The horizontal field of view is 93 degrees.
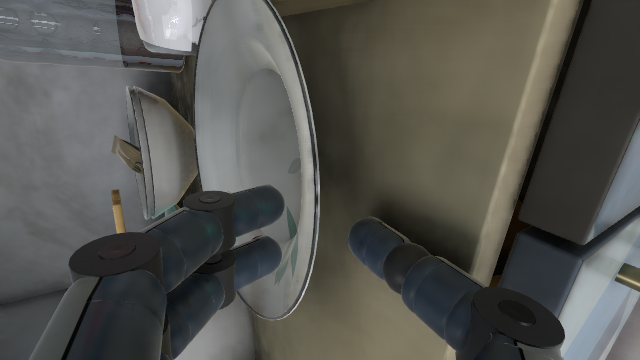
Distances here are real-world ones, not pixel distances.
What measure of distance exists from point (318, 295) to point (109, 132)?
454mm

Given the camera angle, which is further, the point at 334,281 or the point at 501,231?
the point at 334,281

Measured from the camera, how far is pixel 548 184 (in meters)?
0.090

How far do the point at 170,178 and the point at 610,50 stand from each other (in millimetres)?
372

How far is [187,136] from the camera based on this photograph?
381mm

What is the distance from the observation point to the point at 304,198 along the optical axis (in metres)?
0.141

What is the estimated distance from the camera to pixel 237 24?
0.587ft

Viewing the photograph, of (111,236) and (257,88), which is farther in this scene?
(257,88)

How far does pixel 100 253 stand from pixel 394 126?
102 mm

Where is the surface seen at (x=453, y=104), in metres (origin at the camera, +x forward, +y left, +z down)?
(0.099, -0.043, -0.025)

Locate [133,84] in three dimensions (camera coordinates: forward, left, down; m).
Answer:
(0.468, 0.286, -0.147)

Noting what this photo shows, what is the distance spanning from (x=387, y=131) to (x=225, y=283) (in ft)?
0.275

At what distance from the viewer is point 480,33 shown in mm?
89

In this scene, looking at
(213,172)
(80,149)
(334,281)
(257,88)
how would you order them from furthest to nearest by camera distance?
(80,149) → (213,172) → (257,88) → (334,281)

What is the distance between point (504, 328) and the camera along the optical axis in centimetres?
7.1

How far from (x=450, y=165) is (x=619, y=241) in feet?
0.243

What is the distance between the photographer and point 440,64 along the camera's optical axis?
101 mm

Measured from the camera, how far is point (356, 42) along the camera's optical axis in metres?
0.132

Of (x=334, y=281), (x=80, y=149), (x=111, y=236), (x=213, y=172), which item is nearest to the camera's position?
(x=111, y=236)

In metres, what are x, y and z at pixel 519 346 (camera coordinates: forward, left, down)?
(0.067, -0.044, 0.037)

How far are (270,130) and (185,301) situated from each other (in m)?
0.133

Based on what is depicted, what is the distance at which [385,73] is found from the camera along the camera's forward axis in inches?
4.76

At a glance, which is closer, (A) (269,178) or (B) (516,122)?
(B) (516,122)
